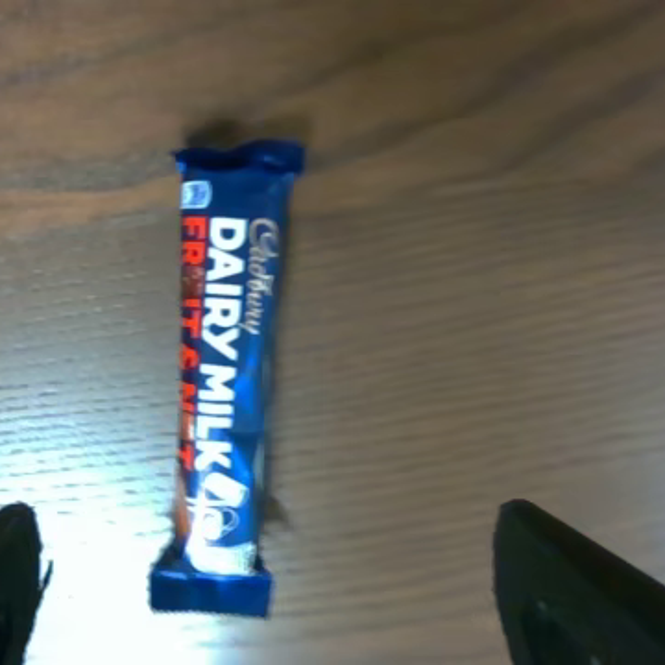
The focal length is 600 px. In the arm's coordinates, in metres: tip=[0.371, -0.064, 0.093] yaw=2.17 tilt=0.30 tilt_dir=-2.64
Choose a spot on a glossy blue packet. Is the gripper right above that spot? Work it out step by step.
Glossy blue packet: pixel (209, 579)
Where the gripper would land: (252, 410)
Offset right in the image ≈ -0.012 m
Offset up in the image ≈ -0.053 m
Image right, in the arm's axes = (cos(yaw), sin(yaw)) = (cos(2.17), sin(2.17)) = (-0.564, 0.826)
Image up, in the arm's axes = (-sin(yaw), cos(yaw)) = (-0.826, -0.564)
Move = offset right × image right + offset up × image up = -0.012 × (-0.564, 0.826) + (-0.053) × (-0.826, -0.564) = (0.051, 0.020) m
Goal = tip + move = (0.371, -0.064) + (0.051, 0.020) = (0.422, -0.044) m
Distance to move = √(0.051² + 0.020²) = 0.055 m
Lined up (within 0.02 m)? 0.055 ≥ 0.02, so no
